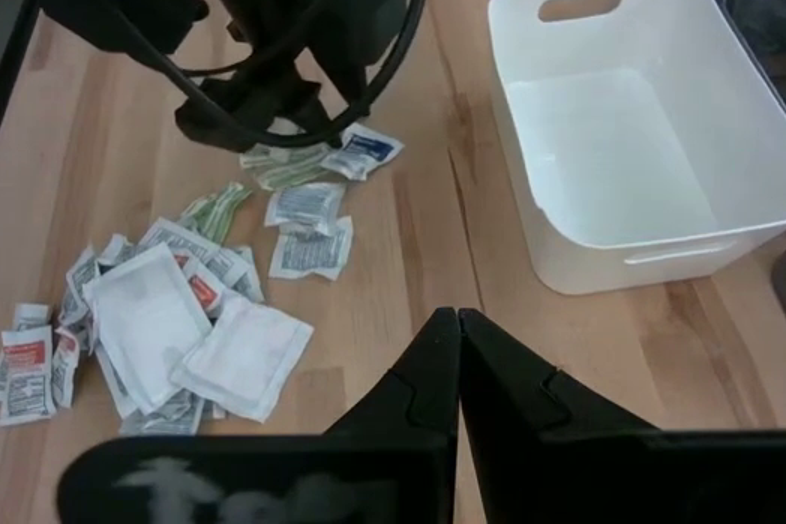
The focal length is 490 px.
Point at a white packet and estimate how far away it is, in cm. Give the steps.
Pixel: (27, 406)
Edges: (21, 331), (25, 421)
Span in pixels = sqrt((25 - 21)**2 + (421 - 331)**2) = 90 px
True span ~ 5.5 cm
Distance = focal length * true span / span in pixels = 490 * 5.5 / 90 = 29.9 cm
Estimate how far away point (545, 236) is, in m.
0.257
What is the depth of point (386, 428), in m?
0.058
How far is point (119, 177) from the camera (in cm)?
36.8
